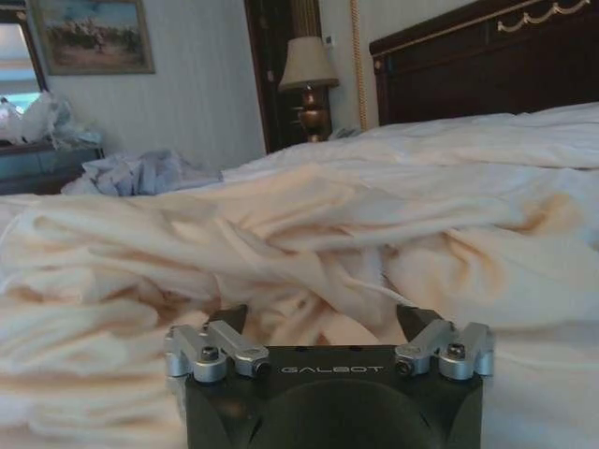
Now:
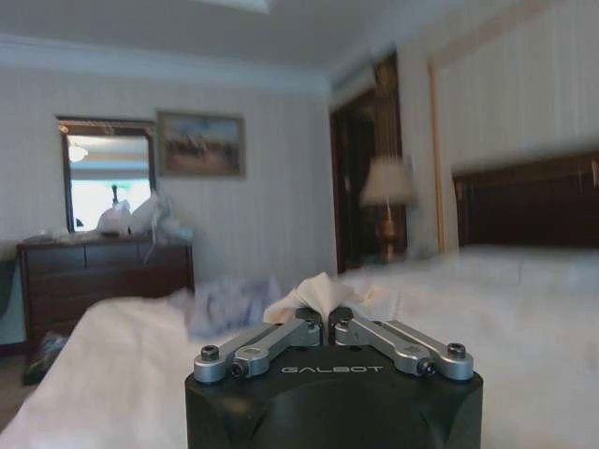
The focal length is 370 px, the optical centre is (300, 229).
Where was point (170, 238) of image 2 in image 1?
[75, 143]
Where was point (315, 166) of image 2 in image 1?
[234, 57]
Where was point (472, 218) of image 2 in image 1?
[390, 93]
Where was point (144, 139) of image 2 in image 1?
[18, 28]
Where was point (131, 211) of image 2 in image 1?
[20, 116]
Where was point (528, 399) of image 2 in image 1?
[395, 193]
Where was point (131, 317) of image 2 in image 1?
[14, 204]
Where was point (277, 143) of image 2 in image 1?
[186, 30]
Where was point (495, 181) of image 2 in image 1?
[410, 50]
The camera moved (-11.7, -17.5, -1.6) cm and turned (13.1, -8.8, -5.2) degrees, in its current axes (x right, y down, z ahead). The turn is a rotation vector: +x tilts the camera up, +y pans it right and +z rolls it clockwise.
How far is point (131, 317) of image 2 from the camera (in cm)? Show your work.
Match in image 1: (14, 204)
Lens distortion: small
With the camera's turn undone = (14, 204) rotated by (-13.1, 8.8, 5.2) degrees = (94, 266)
Disparity in y = 266 - 317 = -51 px
Pixels from centre = 266 - 229 = 37 px
Depth = (focal length * move down - pixels from centre * move ahead) / disparity = (370 * (-17.5) - 37 * (-1.6)) / (-51) = (-6475 - (-59.2)) / (-51) = -6415.8 / (-51) = 125.8 cm
